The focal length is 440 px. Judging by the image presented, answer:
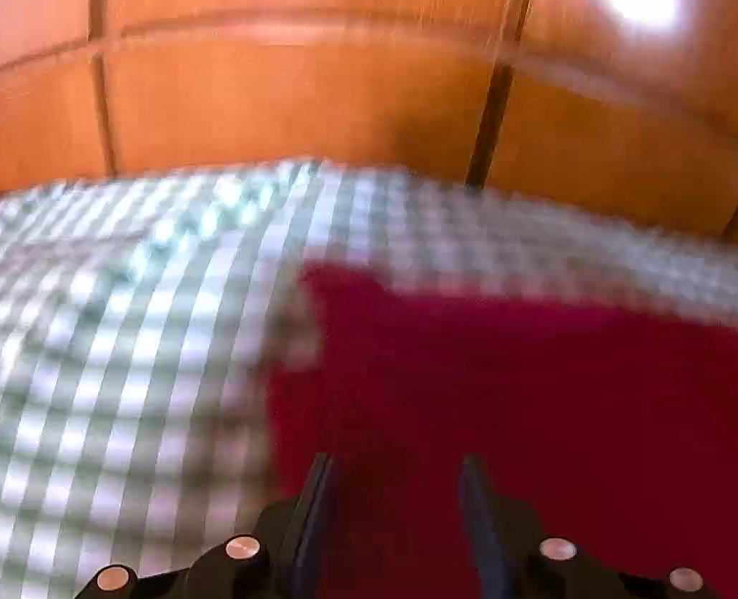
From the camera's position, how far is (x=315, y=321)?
224 mm

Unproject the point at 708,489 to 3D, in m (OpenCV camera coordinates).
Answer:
(0.173, 0.090, 0.157)

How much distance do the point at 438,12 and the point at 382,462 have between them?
35.8 cm

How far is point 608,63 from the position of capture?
336 millimetres

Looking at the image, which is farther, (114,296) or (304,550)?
(114,296)

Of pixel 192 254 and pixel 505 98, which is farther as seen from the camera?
pixel 505 98

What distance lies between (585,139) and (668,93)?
11.6 centimetres

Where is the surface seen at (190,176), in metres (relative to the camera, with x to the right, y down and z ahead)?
(-0.160, -0.115, 0.363)

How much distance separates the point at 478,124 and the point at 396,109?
79mm

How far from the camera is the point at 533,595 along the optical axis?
6.2 cm

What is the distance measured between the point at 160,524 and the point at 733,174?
2.118 ft

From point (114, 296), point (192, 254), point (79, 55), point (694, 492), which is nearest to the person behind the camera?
point (694, 492)

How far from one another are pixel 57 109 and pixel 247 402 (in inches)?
15.98

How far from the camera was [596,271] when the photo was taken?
0.29 m

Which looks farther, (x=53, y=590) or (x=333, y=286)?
(x=333, y=286)

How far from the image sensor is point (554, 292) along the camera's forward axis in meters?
0.26

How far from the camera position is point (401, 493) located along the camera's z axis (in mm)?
158

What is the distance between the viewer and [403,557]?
0.450 ft

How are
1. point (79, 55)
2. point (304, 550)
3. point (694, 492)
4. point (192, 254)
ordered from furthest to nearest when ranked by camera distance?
point (79, 55) → point (192, 254) → point (694, 492) → point (304, 550)

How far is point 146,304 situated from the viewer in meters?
0.22

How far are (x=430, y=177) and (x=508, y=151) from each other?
84 mm

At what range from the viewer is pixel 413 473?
0.17 meters

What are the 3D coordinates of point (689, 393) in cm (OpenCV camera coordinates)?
(18.7, 4.8, 20.2)
